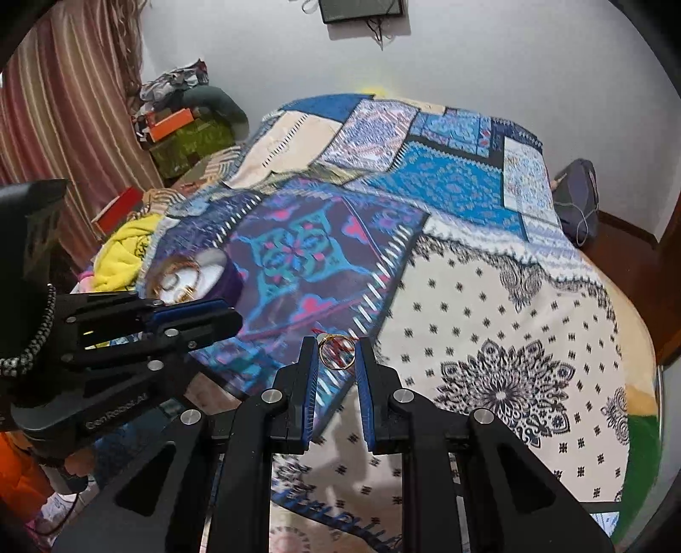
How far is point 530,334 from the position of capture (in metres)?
0.16

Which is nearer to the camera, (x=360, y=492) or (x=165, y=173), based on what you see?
(x=360, y=492)

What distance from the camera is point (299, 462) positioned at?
0.14 m

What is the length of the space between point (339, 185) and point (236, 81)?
1602 mm

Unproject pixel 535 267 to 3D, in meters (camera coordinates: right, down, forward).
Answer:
(0.194, -0.013, 0.195)

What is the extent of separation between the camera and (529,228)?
319 millimetres

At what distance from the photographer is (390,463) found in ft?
0.45

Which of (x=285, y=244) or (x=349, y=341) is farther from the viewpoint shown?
(x=285, y=244)

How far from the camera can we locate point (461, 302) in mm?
197

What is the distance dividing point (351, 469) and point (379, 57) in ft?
4.91

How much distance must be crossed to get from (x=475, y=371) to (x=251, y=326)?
0.18 meters

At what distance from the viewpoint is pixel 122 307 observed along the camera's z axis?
125mm

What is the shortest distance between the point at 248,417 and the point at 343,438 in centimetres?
11.3

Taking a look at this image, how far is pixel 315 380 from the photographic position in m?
0.09

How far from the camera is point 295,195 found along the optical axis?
12.41 inches

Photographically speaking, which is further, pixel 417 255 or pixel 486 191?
pixel 486 191

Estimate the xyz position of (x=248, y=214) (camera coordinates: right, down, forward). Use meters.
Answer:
(-0.105, -0.085, 0.313)
